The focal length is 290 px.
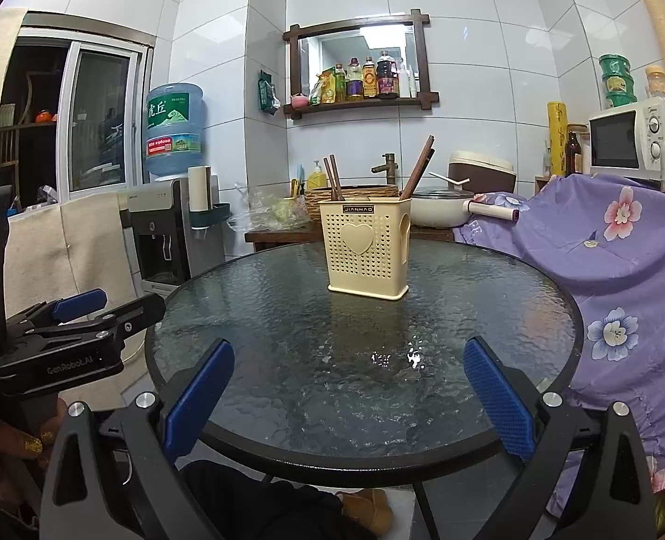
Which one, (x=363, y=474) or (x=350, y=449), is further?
(x=350, y=449)

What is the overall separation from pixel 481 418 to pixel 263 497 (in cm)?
32.5

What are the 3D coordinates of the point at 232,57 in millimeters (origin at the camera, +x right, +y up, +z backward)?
(-458, 923, -946)

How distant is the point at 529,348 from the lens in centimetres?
28.1

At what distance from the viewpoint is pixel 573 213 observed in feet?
2.276

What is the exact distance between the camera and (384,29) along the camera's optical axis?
1071 mm

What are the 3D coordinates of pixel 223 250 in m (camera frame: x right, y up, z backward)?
(-0.497, 0.084, -1.239)

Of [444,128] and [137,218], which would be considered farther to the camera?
[444,128]

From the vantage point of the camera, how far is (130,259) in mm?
1057

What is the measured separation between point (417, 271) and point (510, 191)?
75.7 cm

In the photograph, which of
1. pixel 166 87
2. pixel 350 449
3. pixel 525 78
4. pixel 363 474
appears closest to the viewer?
pixel 363 474

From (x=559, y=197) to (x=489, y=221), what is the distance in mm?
364

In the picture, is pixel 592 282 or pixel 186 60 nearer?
pixel 592 282

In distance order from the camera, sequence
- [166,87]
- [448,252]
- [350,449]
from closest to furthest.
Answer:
[350,449]
[448,252]
[166,87]

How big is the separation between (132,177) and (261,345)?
121.0 cm

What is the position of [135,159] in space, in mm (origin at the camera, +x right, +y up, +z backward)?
(-938, 500, -1043)

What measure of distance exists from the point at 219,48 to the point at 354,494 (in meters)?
1.724

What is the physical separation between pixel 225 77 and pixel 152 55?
1.647ft

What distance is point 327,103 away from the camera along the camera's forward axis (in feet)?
3.949

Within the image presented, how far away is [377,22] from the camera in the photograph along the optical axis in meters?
1.031

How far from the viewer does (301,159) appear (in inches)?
56.09

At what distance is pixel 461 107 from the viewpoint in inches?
43.72

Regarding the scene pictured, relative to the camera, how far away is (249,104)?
1047 mm
